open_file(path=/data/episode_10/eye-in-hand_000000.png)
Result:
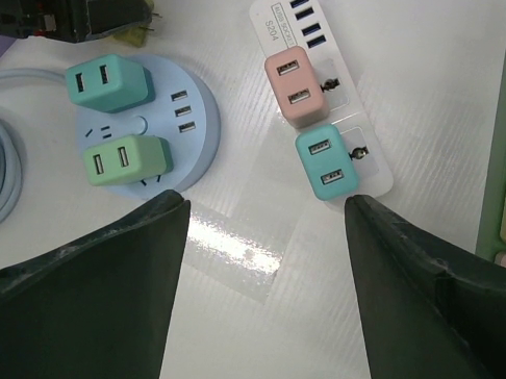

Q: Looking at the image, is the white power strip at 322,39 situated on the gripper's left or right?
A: right
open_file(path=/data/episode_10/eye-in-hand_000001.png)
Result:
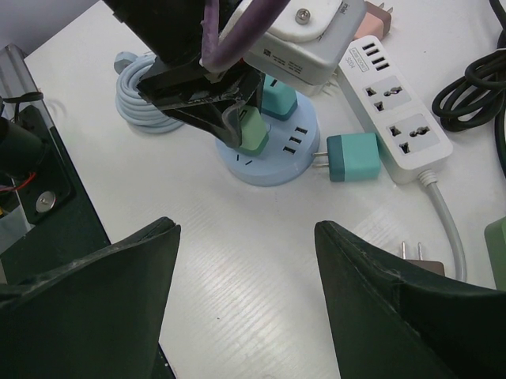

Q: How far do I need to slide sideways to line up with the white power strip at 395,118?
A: 13.5 centimeters right
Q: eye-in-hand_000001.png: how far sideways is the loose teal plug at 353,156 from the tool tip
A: 9.6 centimeters right
